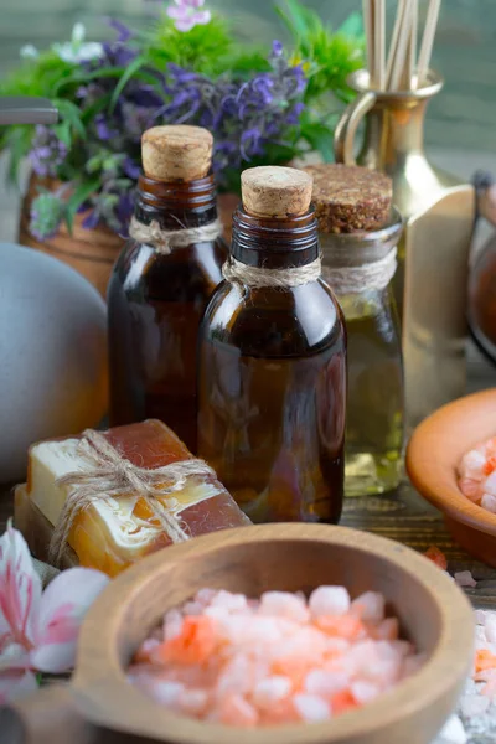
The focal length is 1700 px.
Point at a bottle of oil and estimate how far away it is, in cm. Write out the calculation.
Position in the image: (275, 361)
Endpoints: (268, 168), (278, 520)
Apparent size = √((278 - 268)² + (520 - 168)²) = 352 px
Real size ≈ 13.2 cm
Depth = focal length × real size / apparent size = 1700 × 13.2 / 352 = 63.8 cm
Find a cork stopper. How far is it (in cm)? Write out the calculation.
Position in the image: (350, 197)
Endpoints: (314, 189), (389, 208)
Apparent size = √((389 - 314)² + (208 - 189)²) = 77 px
Real size ≈ 3.1 cm
Depth = focal length × real size / apparent size = 1700 × 3.1 / 77 = 68.4 cm
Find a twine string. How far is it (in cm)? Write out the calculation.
Position in the image: (172, 234)
Endpoints: (130, 234), (221, 233)
Apparent size = √((221 - 130)² + (234 - 233)²) = 91 px
Real size ≈ 3.6 cm
Depth = focal length × real size / apparent size = 1700 × 3.6 / 91 = 67.3 cm
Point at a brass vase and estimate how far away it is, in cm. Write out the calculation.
Position in the image: (419, 239)
Endpoints: (367, 73), (449, 398)
Apparent size = √((449 - 367)² + (398 - 73)²) = 335 px
Real size ≈ 14.7 cm
Depth = focal length × real size / apparent size = 1700 × 14.7 / 335 = 74.6 cm
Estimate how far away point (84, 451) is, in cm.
64.3
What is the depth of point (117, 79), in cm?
78.6
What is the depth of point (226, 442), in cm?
65.1
